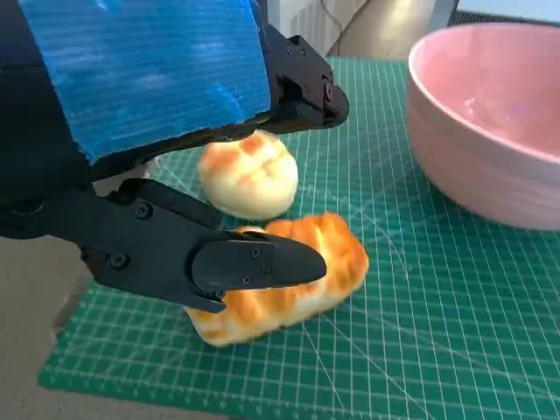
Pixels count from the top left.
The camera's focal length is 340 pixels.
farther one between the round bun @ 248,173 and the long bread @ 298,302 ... the round bun
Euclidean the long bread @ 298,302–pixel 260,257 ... 9.0 cm
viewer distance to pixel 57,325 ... 21.1 cm
